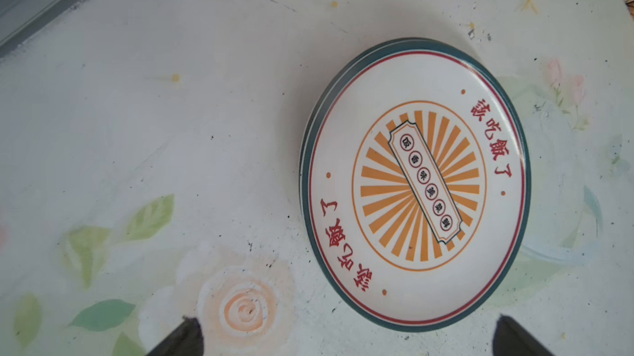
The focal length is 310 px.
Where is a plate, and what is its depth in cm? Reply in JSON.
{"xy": [417, 171], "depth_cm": 21.8}
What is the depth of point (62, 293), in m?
0.163
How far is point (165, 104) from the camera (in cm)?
18.1
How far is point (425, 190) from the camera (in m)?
0.220
